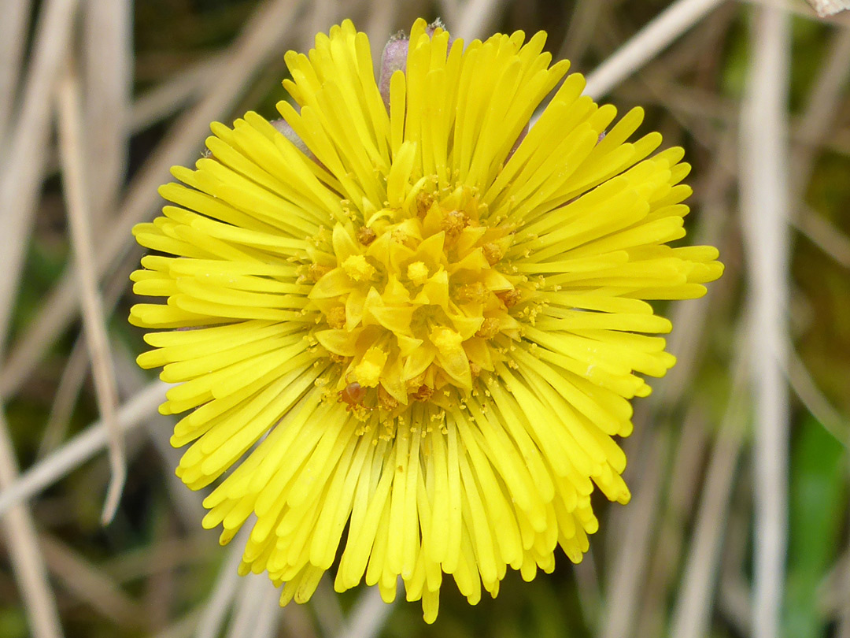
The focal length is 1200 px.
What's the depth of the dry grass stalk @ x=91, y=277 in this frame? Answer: Around 2.7 in.
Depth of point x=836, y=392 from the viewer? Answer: Roughly 3.0 in.
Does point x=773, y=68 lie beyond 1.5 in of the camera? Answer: Yes.
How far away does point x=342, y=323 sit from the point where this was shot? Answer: 2.3 in, roughly.
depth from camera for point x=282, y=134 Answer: Point x=282, y=134 sits about 2.2 in away.
